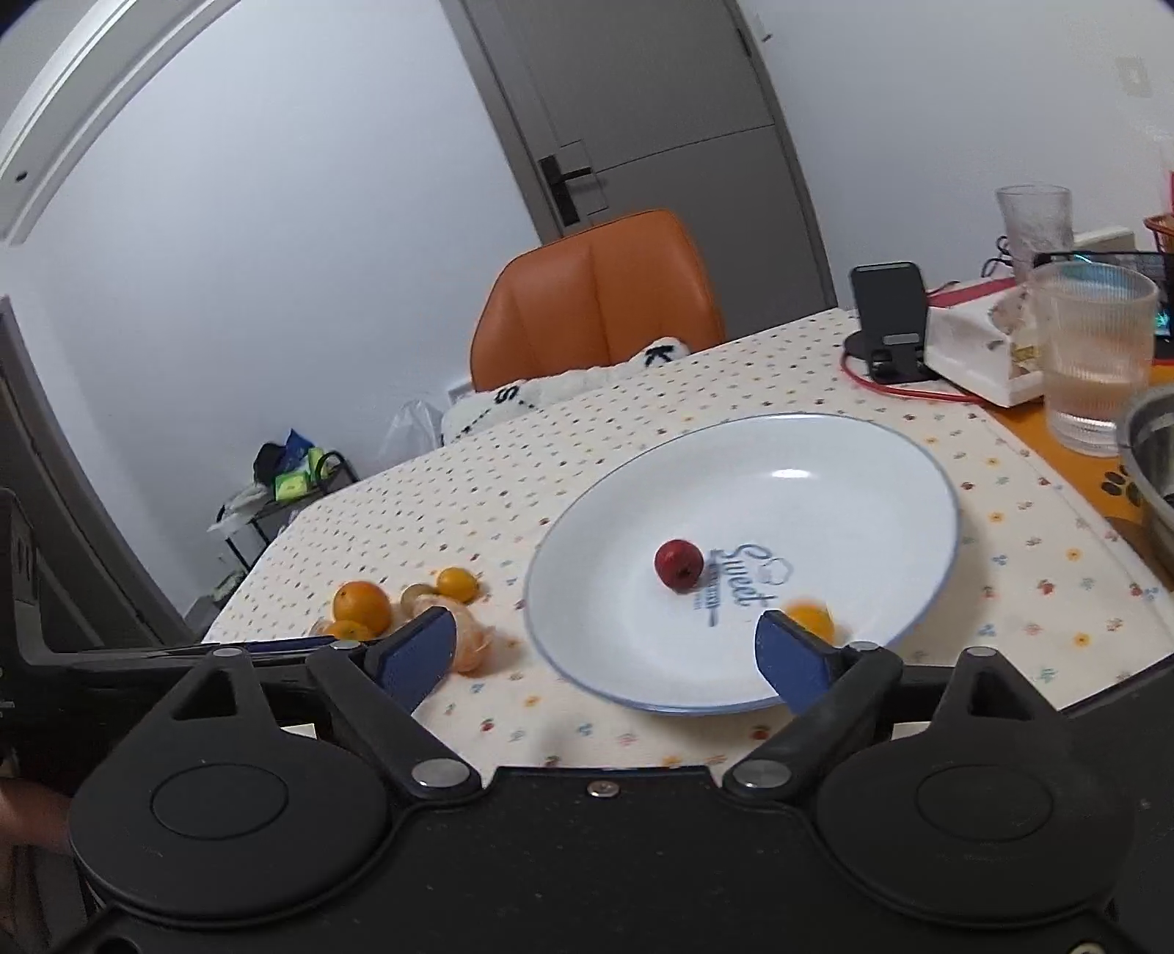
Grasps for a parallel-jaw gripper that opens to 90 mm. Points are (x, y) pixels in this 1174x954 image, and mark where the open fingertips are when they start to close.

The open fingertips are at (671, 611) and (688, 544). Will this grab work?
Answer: Yes

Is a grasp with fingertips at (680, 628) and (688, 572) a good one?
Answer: No

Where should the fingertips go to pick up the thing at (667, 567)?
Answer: [[649, 607], [712, 544]]

